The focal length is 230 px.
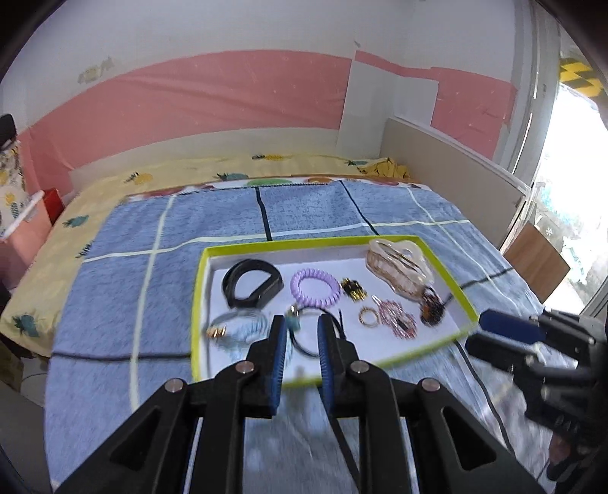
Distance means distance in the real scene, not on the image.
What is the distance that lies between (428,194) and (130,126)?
4.600ft

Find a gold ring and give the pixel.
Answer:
(369, 316)

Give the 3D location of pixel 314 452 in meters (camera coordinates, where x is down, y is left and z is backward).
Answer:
(0.142, -0.010, -0.131)

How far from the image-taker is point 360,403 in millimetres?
64

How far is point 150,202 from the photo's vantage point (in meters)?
0.352

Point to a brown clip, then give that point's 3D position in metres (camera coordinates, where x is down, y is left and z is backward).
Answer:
(431, 310), at (0.053, -0.142, -0.222)

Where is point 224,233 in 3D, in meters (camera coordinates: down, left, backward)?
(-0.037, 0.102, -0.300)

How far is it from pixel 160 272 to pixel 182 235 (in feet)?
0.231

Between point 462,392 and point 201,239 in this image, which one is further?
point 201,239

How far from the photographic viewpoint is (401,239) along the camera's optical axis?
29.5 cm

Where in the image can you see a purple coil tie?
(315, 287)

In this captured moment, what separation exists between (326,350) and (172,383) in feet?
0.201

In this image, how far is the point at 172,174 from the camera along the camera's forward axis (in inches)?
40.75

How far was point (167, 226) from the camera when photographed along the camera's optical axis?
0.306m

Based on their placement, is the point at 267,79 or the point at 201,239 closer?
the point at 201,239

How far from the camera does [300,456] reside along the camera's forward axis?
12.7cm

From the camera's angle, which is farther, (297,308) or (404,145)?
(404,145)

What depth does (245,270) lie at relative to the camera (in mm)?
249

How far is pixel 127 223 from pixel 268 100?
1060 millimetres

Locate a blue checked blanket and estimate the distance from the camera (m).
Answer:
(213, 220), 0.321 m

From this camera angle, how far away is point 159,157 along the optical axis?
1041mm

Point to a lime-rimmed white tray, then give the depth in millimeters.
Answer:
(266, 247), 257 millimeters

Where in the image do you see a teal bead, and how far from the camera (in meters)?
[293,323], 0.208 meters
